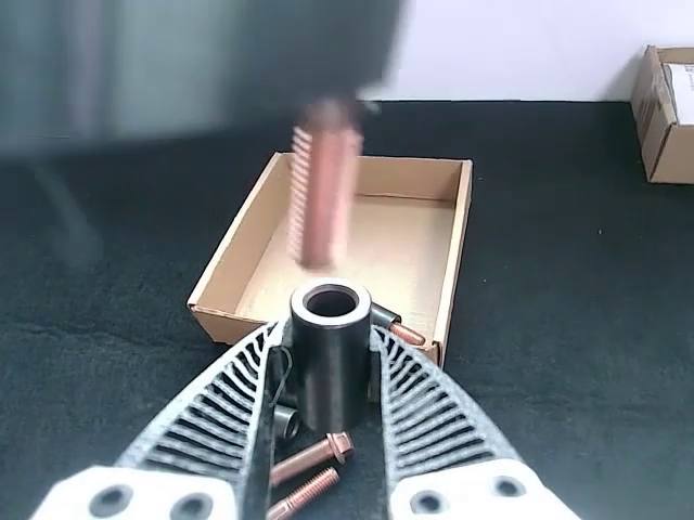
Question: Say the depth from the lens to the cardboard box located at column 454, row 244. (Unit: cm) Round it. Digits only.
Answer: 30

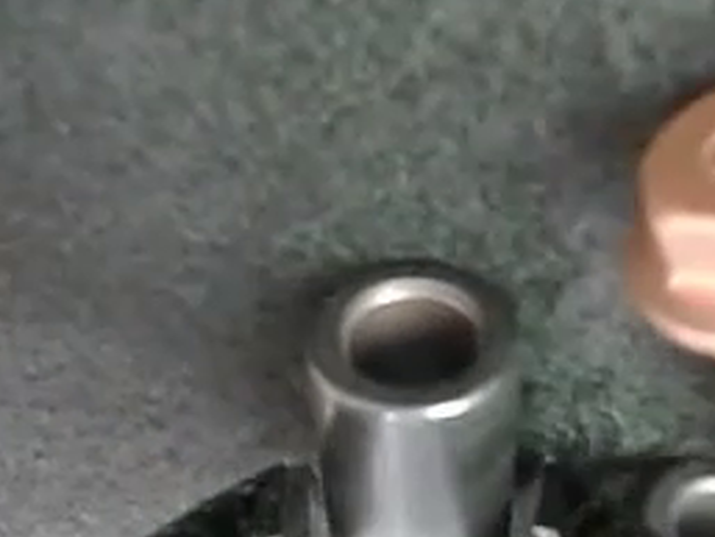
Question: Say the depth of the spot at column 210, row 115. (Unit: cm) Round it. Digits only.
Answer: 11

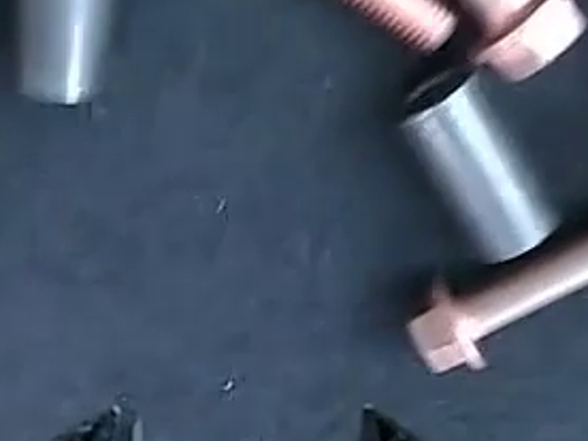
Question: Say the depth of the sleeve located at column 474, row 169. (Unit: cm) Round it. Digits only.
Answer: 18

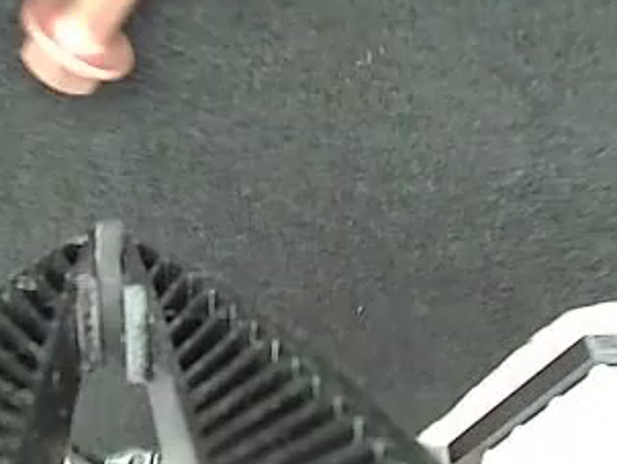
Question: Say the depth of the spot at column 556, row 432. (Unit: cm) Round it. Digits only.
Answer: 22

